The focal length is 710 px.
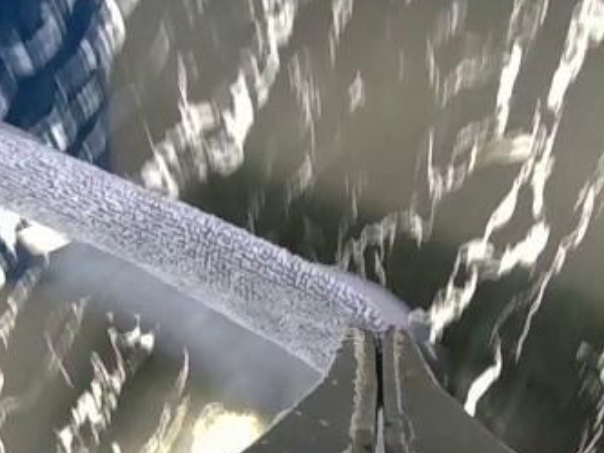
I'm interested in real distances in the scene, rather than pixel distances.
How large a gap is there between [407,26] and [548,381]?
260 millimetres

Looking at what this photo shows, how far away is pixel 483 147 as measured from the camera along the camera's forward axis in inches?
17.88

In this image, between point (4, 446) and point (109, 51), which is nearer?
point (4, 446)

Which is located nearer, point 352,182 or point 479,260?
point 479,260

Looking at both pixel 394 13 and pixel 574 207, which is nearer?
pixel 574 207

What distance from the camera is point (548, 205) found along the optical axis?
430 mm

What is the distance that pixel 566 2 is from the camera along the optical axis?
46.8 centimetres

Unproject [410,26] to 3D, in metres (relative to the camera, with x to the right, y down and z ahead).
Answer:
(0.077, -0.140, 0.496)

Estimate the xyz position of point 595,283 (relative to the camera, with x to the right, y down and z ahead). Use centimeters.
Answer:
(17.6, 3.4, 40.8)

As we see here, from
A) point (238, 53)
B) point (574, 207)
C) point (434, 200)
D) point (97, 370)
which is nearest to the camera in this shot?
point (574, 207)

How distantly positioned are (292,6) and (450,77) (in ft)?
0.44

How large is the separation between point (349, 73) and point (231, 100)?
87 millimetres

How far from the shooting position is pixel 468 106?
466 millimetres

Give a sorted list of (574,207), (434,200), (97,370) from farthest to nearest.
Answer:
1. (97,370)
2. (434,200)
3. (574,207)

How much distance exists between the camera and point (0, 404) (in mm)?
496

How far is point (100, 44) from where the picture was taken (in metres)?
0.57

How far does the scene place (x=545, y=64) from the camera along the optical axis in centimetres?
46.0

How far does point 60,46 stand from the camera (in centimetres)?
57.6

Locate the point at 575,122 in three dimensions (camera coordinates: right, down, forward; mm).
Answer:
(176, -67, 441)

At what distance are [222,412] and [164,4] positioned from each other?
311 millimetres

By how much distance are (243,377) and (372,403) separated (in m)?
0.36

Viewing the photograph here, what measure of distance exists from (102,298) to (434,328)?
227 mm

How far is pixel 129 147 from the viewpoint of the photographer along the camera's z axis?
53.0 cm
